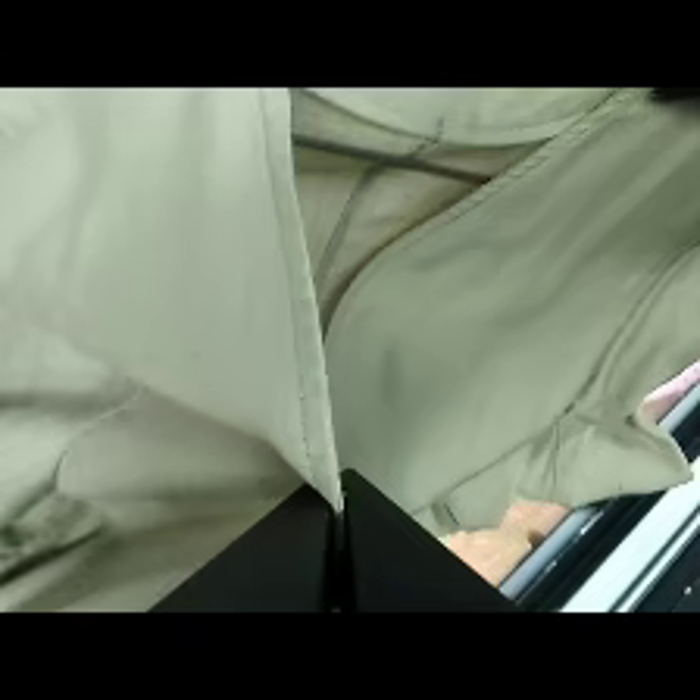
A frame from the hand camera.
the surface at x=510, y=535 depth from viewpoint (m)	0.530
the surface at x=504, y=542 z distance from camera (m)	0.527
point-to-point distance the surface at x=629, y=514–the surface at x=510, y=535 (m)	0.112
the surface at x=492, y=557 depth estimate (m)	0.521
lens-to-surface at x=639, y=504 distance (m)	0.582
